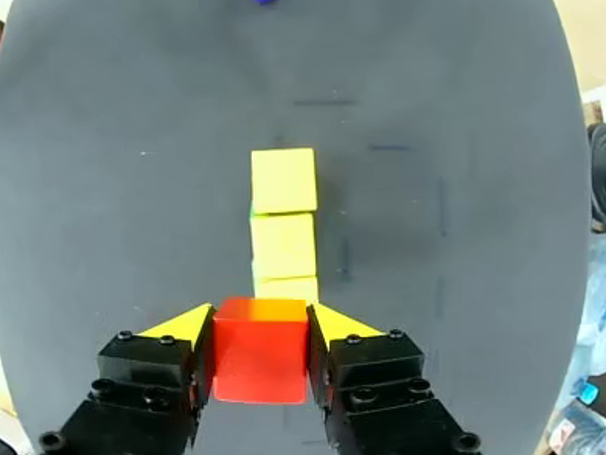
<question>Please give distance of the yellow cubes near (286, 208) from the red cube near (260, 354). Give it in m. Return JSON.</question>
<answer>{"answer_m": 0.077}</answer>
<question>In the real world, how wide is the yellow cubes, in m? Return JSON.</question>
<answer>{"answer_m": 0.030}</answer>
